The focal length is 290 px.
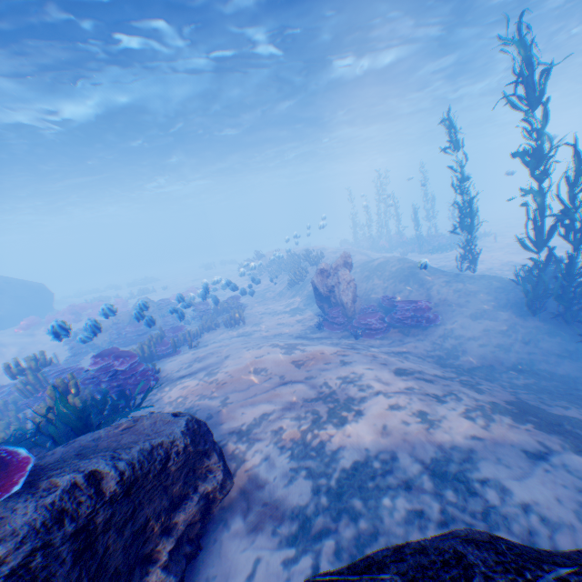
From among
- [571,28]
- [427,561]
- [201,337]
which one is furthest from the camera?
[571,28]

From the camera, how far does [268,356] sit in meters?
7.11

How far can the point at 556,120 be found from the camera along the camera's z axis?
50.6 metres

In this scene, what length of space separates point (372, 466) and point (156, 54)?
16.9 metres

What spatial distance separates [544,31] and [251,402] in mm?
26724

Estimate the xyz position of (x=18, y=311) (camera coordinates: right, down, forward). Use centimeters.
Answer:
(-2214, 166, 2366)

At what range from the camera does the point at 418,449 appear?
3709 mm

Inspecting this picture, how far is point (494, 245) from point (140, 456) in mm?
26326

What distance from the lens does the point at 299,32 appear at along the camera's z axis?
42.9 ft

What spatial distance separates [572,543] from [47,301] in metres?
33.3

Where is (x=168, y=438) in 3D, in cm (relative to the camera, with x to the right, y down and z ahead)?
(-137, 165, 326)

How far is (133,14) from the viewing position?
33.8ft

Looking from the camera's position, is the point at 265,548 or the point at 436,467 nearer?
the point at 265,548

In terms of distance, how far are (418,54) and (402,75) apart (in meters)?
2.69

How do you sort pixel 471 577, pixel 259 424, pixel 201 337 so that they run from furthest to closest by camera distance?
1. pixel 201 337
2. pixel 259 424
3. pixel 471 577

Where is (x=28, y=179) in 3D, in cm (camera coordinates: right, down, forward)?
(-2374, -1008, 2633)

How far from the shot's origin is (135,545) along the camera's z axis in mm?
2535

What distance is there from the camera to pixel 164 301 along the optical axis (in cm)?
1816

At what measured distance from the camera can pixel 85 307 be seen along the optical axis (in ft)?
71.0

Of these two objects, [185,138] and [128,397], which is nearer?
[128,397]

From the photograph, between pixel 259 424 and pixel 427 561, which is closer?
pixel 427 561

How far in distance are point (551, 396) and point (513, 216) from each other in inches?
1550

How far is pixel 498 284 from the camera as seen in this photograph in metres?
10.6
